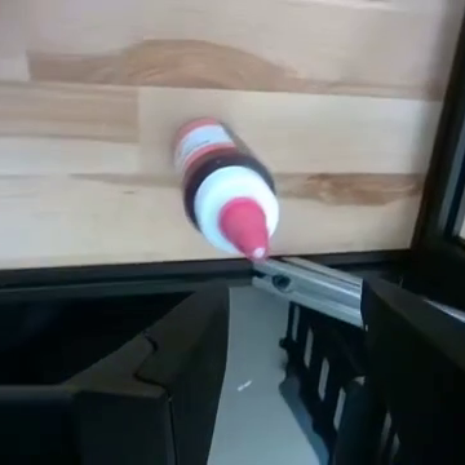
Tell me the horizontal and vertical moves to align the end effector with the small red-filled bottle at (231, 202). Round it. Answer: 2 cm to the left, 1 cm up
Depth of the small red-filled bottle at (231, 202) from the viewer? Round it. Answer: approximately 14 cm
